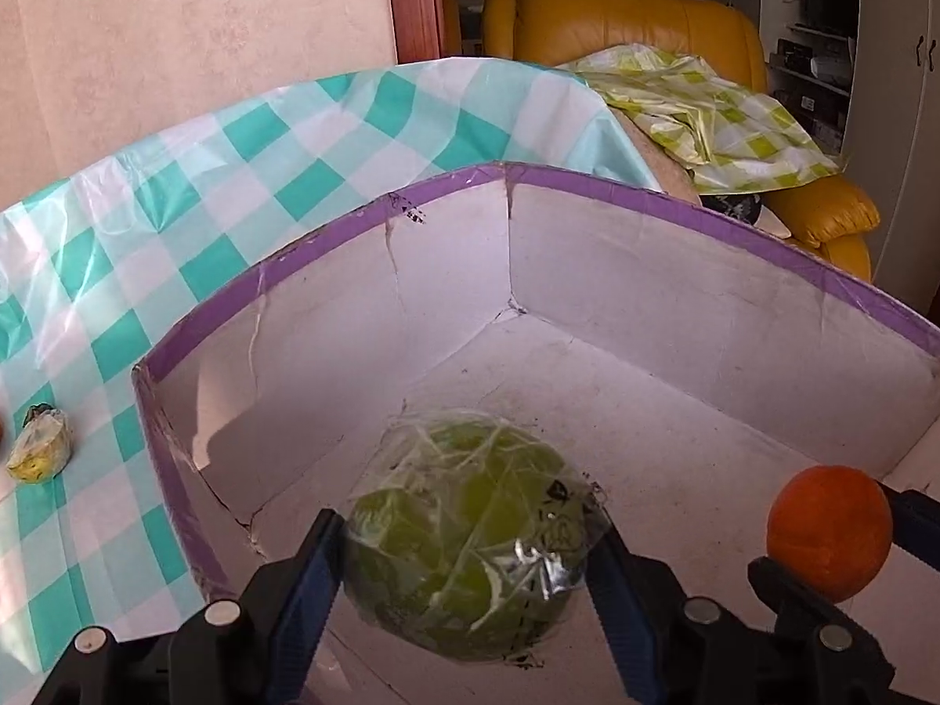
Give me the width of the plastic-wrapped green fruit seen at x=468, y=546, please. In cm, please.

4.6

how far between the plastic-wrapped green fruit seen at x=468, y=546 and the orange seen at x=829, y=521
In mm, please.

104

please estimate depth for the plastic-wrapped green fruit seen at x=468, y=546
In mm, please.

88

